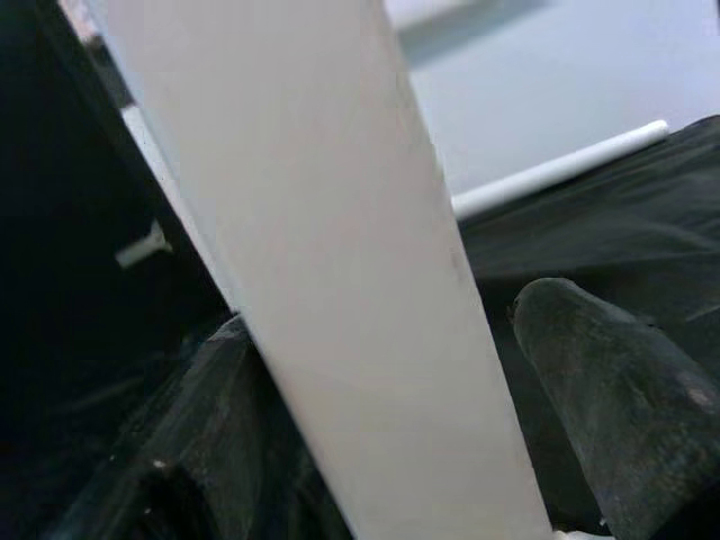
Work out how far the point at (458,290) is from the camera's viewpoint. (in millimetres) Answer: Roughly 80 millimetres.
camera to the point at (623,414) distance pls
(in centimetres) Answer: It's about 6.7 centimetres away.
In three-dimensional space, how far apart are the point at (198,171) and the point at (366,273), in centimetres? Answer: approx 3.0 centimetres
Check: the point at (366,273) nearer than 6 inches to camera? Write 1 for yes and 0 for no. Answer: 1
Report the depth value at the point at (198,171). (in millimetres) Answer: I'd estimate 67 millimetres.
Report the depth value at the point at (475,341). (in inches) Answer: Depth: 3.3 inches.
